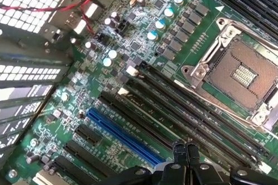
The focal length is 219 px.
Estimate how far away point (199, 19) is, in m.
0.199
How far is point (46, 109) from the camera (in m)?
0.221
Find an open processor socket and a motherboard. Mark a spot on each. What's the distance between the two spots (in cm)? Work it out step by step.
Open processor socket: at (246, 72), depth ≈ 20.4 cm
Motherboard: at (159, 52), depth ≈ 21.0 cm
Offset across the image ≈ 8.5 cm
Depth offset = 21.0 - 20.4 = 0.6 cm
Straight-line distance = √(offset across the image² + depth offset²) = √(8.5² + 0.6²) = 8.5 cm
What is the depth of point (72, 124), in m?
0.220
